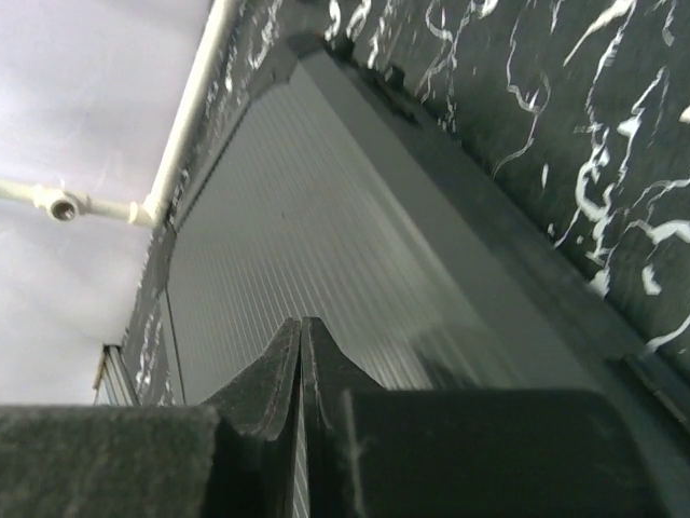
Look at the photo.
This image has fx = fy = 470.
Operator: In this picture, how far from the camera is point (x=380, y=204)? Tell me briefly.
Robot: Roughly 17.9 cm from the viewpoint.
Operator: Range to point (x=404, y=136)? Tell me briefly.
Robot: Close to 20.6 cm.
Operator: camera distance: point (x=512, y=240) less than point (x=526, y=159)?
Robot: Yes.
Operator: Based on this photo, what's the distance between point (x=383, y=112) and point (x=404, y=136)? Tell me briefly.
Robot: I get 1.9 cm.
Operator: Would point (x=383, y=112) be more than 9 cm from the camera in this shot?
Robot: Yes.
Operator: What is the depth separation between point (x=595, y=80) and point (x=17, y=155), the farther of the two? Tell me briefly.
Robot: by 47.1 cm
